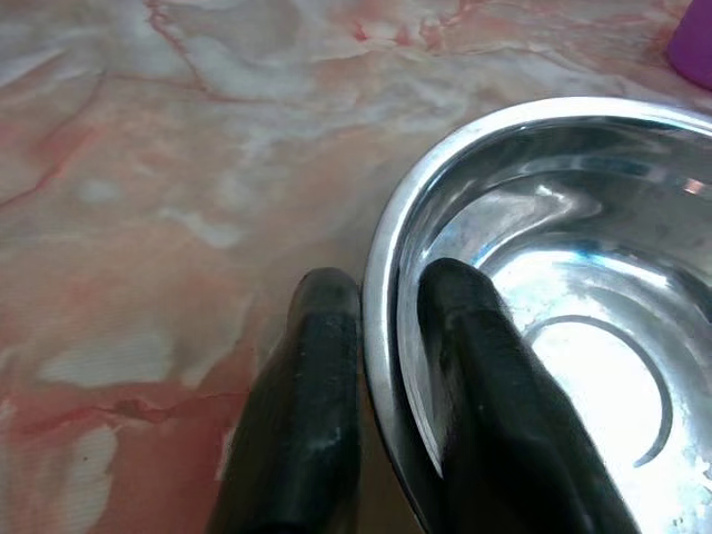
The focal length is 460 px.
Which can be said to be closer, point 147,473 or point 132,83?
point 147,473

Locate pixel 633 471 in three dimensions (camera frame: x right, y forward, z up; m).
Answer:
(0.074, 0.123, -0.055)

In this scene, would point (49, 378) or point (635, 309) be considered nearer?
point (49, 378)

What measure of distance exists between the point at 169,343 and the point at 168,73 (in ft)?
0.441

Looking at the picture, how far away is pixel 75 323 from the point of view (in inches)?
5.22

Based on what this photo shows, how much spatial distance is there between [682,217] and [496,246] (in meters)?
0.062

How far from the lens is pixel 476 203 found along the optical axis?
5.55 inches

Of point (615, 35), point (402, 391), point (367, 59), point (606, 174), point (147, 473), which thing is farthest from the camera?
point (615, 35)

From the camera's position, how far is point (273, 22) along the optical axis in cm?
23.7

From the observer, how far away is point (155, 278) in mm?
144

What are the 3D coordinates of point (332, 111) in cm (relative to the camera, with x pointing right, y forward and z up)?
(-1.3, 20.1, 7.0)

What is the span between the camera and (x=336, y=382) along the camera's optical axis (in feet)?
0.204

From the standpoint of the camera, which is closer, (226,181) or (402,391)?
(402,391)

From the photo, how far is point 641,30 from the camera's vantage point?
288 mm

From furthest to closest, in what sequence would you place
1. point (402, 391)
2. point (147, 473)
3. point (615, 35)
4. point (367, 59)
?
point (615, 35) > point (367, 59) > point (147, 473) > point (402, 391)

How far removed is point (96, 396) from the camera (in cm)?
12.2

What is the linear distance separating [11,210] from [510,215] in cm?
16.7

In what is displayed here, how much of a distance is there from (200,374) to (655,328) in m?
0.144

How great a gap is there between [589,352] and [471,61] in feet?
0.554

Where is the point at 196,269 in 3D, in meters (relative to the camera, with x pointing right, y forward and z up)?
(-0.054, 0.147, 0.000)

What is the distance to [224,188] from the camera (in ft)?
0.551

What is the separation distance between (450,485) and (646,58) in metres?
0.299

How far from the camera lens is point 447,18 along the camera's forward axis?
26.4 centimetres
